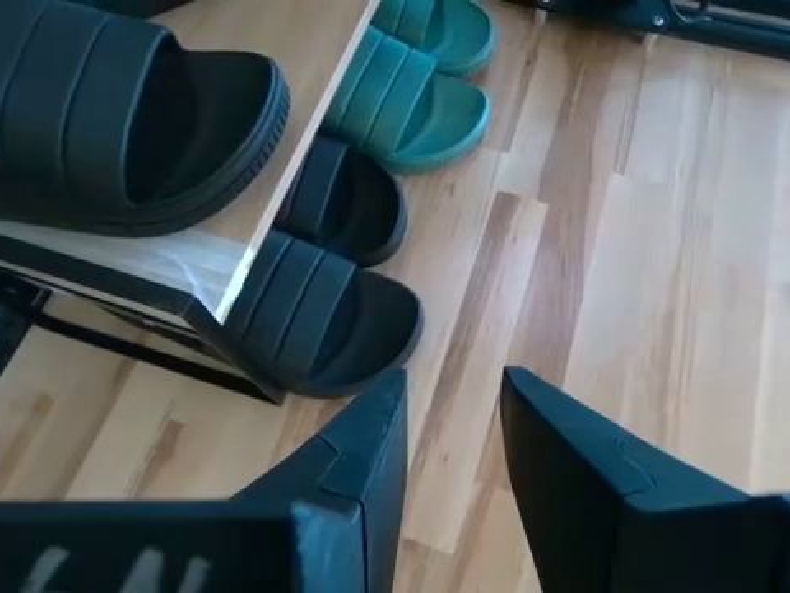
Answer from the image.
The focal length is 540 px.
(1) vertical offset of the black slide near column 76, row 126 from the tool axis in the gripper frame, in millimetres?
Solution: 45 millimetres up
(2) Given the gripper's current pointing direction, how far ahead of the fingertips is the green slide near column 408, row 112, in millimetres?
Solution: about 363 millimetres
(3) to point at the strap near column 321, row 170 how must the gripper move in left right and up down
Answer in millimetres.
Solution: 78 millimetres left / 4 millimetres up
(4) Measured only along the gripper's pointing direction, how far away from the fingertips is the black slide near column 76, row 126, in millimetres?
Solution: about 145 millimetres
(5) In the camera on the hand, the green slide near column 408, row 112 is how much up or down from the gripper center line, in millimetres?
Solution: 44 millimetres up
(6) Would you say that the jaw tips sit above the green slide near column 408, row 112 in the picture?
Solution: no
